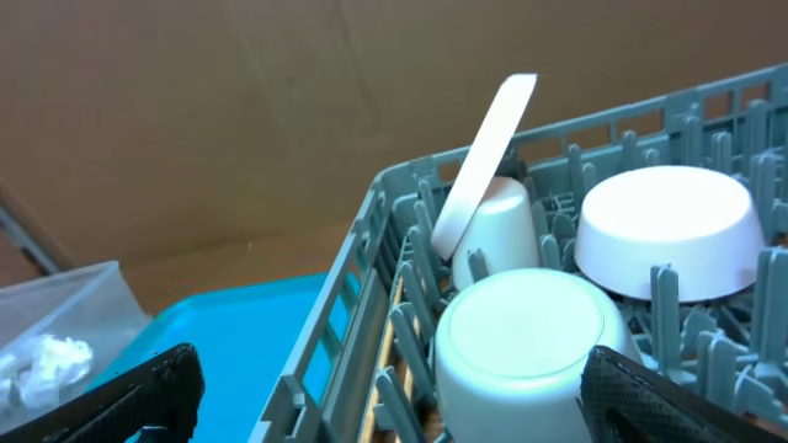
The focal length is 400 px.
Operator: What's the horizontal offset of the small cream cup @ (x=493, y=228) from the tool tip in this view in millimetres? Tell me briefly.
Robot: From here, 74 millimetres right.
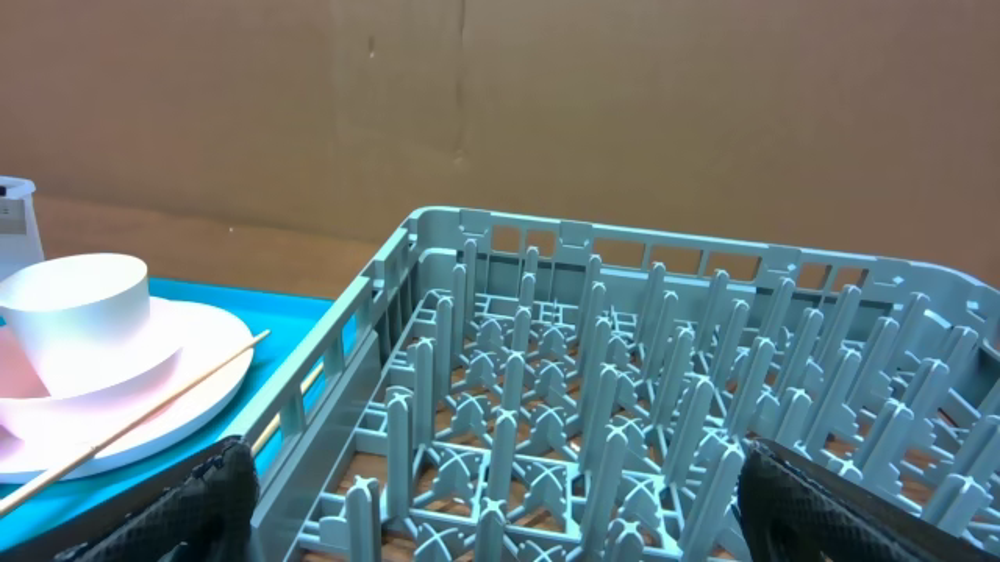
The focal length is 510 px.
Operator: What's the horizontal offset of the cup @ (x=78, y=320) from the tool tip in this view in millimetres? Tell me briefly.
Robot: From here, 244 millimetres left.
